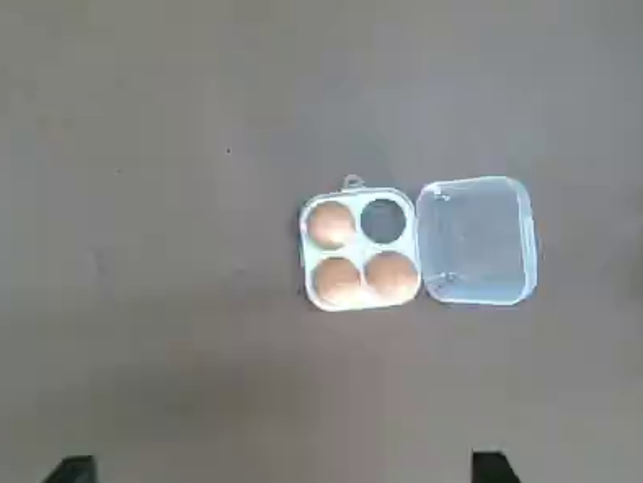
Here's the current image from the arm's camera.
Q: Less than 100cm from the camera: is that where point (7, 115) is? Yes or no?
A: Yes
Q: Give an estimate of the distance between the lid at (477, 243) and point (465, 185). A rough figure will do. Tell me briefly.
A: Around 5cm, point to point.
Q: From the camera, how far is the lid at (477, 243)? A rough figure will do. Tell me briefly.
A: The camera is 55cm from the lid at (477, 243).
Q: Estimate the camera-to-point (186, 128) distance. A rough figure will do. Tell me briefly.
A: Depth: 59cm.
